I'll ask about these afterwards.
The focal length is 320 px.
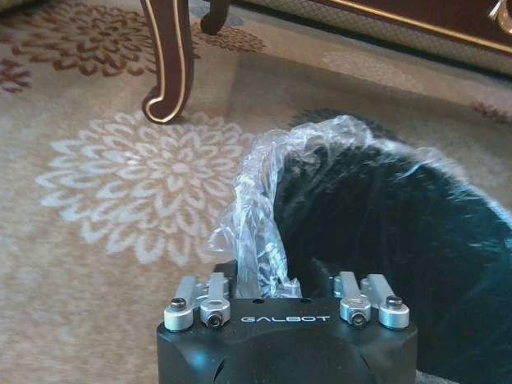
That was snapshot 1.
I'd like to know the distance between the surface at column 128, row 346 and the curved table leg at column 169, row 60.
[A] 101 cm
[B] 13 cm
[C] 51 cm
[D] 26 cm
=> C
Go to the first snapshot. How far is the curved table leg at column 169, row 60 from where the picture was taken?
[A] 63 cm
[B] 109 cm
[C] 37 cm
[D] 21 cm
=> A
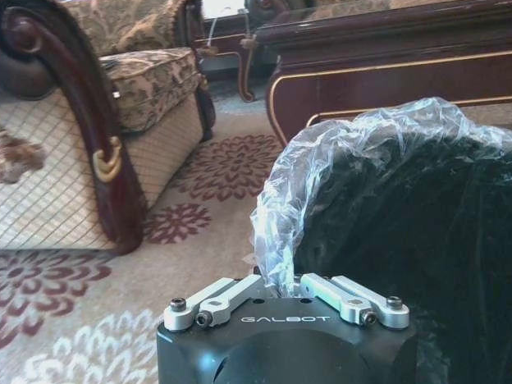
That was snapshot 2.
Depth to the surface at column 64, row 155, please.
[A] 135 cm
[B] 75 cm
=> B
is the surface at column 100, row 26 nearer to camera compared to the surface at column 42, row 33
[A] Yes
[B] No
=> B
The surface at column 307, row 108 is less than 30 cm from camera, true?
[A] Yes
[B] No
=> B
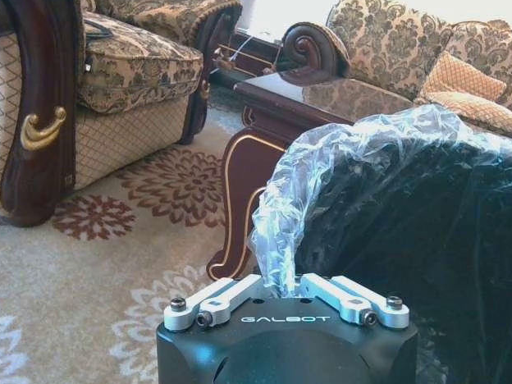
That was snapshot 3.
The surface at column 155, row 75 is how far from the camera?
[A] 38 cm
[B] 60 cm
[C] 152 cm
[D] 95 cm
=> D
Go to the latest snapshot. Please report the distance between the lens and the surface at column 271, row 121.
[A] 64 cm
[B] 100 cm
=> A
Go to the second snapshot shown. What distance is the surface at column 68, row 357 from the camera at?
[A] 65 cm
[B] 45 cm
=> A
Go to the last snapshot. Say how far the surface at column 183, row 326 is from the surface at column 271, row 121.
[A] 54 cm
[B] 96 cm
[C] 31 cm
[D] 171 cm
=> A
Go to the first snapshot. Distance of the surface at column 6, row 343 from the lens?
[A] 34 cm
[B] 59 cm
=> A
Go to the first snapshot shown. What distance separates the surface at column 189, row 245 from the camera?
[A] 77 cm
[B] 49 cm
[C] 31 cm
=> B
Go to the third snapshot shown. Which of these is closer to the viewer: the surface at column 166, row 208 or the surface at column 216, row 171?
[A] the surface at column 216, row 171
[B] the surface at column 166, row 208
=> B
